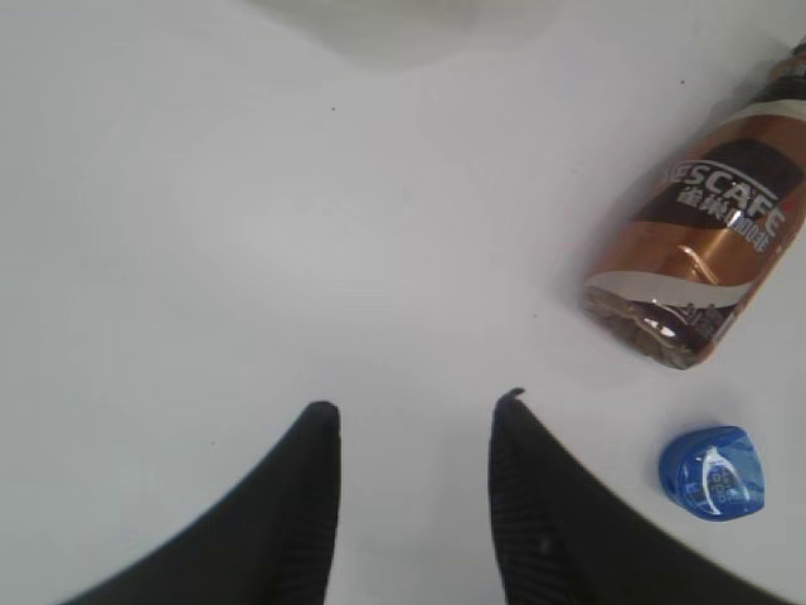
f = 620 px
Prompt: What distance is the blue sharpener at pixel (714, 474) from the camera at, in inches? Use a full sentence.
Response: Along the camera's viewing axis, the blue sharpener at pixel (714, 474) is 10.6 in out.

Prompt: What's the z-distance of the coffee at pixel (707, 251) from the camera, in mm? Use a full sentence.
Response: The coffee at pixel (707, 251) appears at a camera distance of 235 mm.

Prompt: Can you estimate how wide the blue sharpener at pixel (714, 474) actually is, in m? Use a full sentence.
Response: Side to side, the width of the blue sharpener at pixel (714, 474) is about 0.043 m.

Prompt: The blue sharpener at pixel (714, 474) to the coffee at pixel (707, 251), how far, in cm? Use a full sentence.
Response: The distance of the blue sharpener at pixel (714, 474) from the coffee at pixel (707, 251) is about 10.2 cm.

